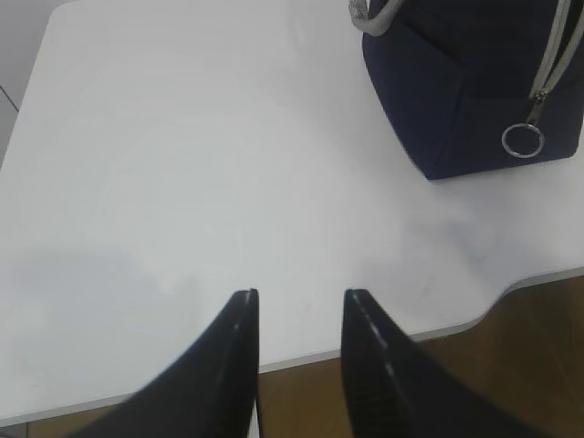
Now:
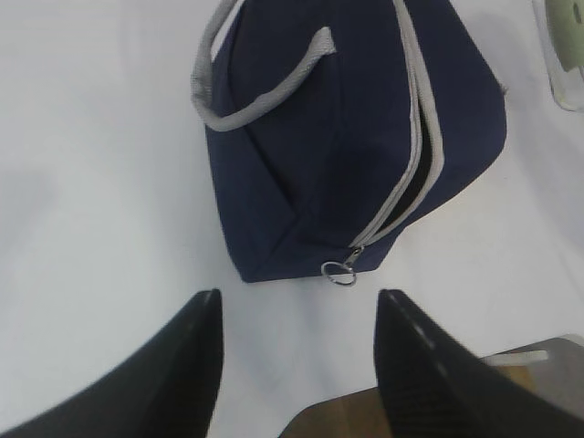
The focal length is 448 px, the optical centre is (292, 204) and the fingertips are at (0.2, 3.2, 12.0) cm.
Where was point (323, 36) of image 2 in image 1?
out of view
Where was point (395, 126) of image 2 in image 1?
out of view
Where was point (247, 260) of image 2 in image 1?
[427, 154]
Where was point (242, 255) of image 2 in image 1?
[420, 151]
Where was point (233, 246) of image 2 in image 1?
[410, 147]
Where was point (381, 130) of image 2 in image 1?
out of view
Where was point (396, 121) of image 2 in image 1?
out of view
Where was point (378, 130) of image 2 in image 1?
out of view
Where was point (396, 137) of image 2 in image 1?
out of view
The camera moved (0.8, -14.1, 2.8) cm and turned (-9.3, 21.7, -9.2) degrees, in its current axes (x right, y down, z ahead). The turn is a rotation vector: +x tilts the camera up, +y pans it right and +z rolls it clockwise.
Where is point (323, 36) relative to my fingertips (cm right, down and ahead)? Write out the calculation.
Same point in image 1: out of view, so can't triangulate
Estimated depth ≈ 22.7 cm
Right of the camera = (x − centre x) × depth ÷ focal length = (323 − 292) × 22.7 ÷ 448 = 1.6 cm
Down from the camera = (y − centre y) × depth ÷ focal length = (36 − 204) × 22.7 ÷ 448 = -8.5 cm
Offset = (right, down, depth) − fingertips = (1.6, -8.5, 22.7) − (0.2, 3.2, 12.0) = (1.4, -11.7, 10.7) cm
Would the fingertips close on that exact spot? no
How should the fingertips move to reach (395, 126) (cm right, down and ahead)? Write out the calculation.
Same point in image 1: out of view, so can't triangulate
Estimated depth ≈ 21.5 cm
Right of the camera = (x − centre x) × depth ÷ focal length = (395 − 292) × 21.5 ÷ 448 = 4.9 cm
Down from the camera = (y − centre y) × depth ÷ focal length = (126 − 204) × 21.5 ÷ 448 = -3.7 cm
Offset = (right, down, depth) − fingertips = (4.9, -3.7, 21.5) − (0.2, 3.2, 12.0) = (4.7, -6.9, 9.5) cm
Would the fingertips close on that exact spot? no
